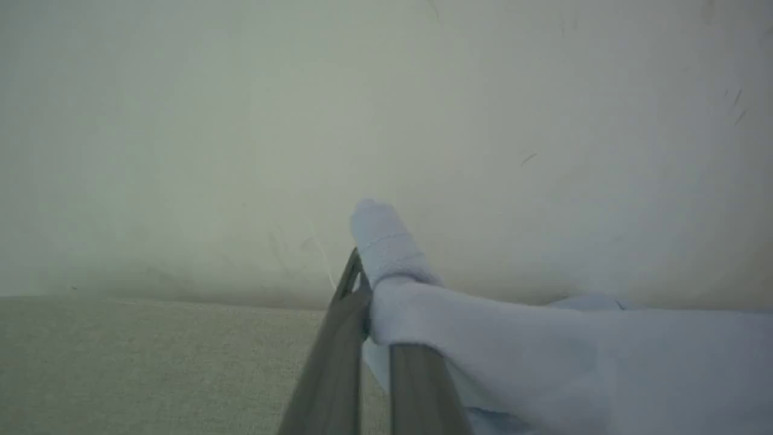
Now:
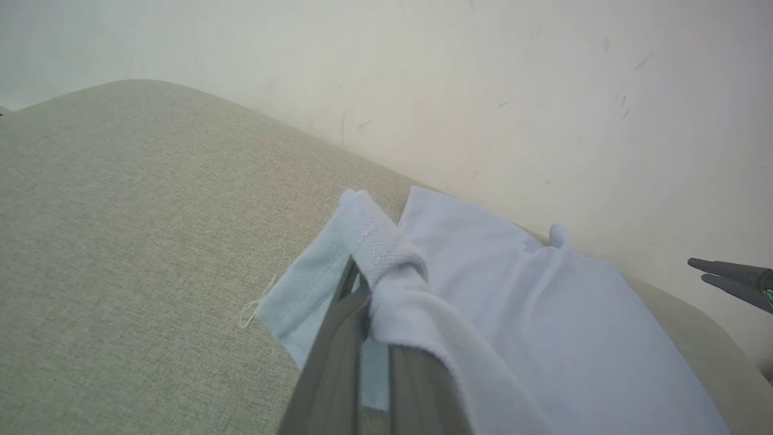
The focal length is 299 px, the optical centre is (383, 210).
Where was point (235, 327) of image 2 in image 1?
out of view
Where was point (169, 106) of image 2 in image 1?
out of view
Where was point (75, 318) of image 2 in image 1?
out of view
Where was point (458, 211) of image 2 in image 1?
out of view
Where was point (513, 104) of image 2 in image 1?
[561, 168]
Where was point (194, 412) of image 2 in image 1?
out of view
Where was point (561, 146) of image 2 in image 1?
[649, 208]
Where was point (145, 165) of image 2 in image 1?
out of view
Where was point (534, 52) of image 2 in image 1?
[592, 78]
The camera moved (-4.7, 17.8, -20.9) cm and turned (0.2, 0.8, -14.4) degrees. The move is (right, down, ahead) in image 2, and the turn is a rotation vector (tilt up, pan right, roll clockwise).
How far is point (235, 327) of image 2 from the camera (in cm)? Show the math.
Match in image 1: out of view, so can't triangulate
Estimated depth ~ 18.5 cm
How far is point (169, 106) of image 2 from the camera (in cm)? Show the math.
Match in image 1: out of view, so can't triangulate
Estimated depth ~ 35.9 cm
